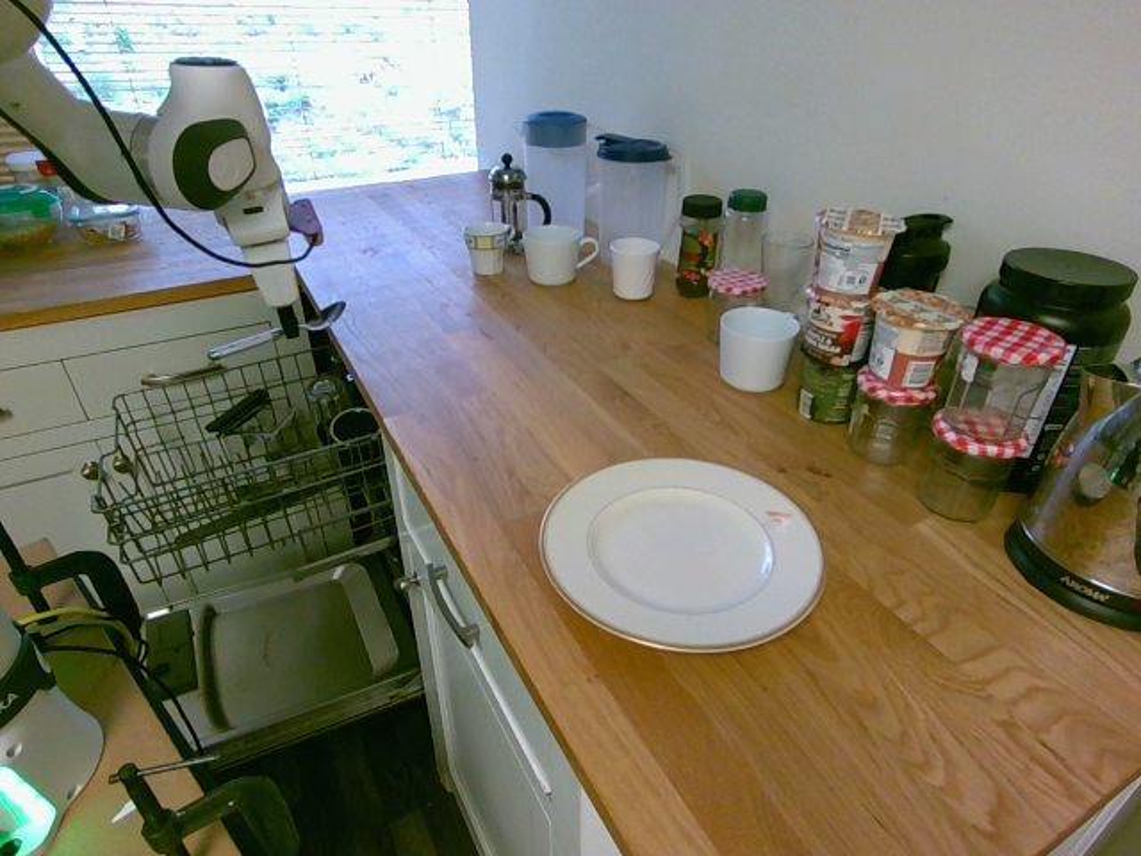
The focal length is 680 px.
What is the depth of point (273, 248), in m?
0.79
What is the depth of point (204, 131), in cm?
67.8
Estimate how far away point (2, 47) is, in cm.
50.1
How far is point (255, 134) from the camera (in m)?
0.76
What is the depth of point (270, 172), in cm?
79.2
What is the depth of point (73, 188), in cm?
70.6
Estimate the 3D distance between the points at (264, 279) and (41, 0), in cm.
32.9
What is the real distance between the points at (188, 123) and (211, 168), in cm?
4.4
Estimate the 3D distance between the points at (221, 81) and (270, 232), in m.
0.15
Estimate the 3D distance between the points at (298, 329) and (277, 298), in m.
0.14
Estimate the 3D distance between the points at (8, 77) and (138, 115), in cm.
10.8
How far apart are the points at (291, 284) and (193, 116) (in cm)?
19.6
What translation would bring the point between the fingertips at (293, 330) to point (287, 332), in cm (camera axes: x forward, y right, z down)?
-1.1, -0.3, 0.4
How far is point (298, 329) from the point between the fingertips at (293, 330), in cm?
1.4
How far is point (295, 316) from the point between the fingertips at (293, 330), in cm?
3.3
